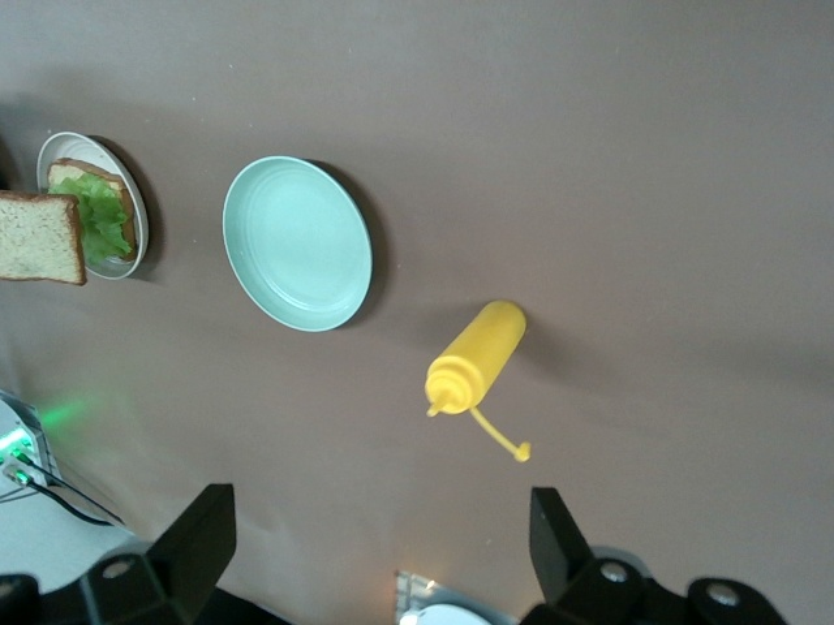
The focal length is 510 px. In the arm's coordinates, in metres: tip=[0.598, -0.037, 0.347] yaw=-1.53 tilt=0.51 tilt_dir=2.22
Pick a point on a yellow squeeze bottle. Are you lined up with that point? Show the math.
Yellow squeeze bottle: at (467, 367)
Where the gripper would land: (563, 244)
Offset right in the image ~ -0.041 m
Offset up in the image ~ -0.062 m
Image right, in the arm's axes = (cos(yaw), sin(yaw)) = (cos(-1.53), sin(-1.53)) = (0.041, -0.999)
Image up, in the arm's axes = (-sin(yaw), cos(yaw)) = (0.999, 0.041)
Move = offset right * image right + offset up * image up = -0.041 * (0.041, -0.999) + (-0.062) * (0.999, 0.041) = (-0.064, 0.038) m
Goal = tip + move = (0.598, -0.037) + (-0.064, 0.038) = (0.534, 0.001) m
Distance to move = sqrt((-0.064)**2 + 0.038**2) = 0.074 m
Lined up (within 0.02 m)? 0.074 >= 0.02, so no
